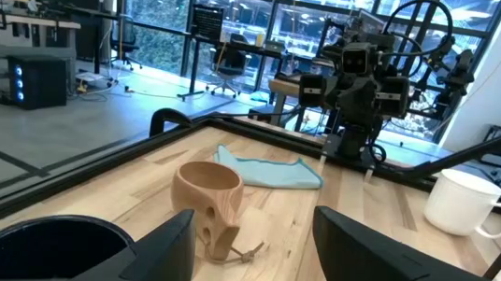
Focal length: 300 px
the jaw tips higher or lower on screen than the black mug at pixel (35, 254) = higher
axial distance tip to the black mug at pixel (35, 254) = 9cm
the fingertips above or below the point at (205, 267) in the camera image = above
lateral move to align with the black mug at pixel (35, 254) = 15cm to the left
